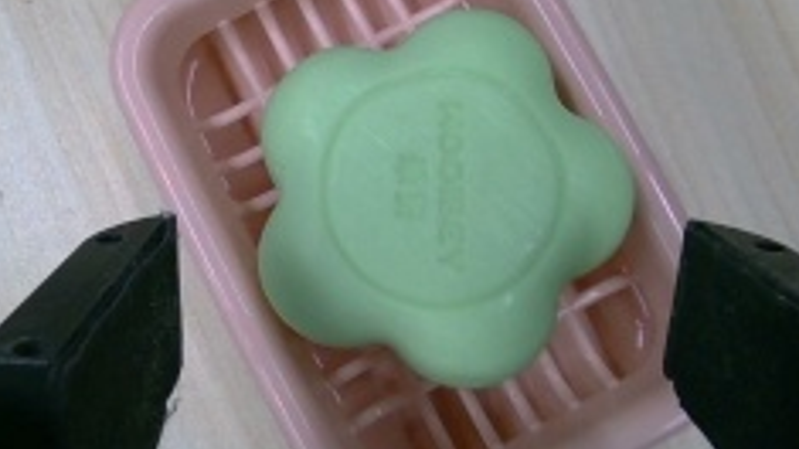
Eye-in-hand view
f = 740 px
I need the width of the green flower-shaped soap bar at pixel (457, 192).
Approx. 5.6 centimetres
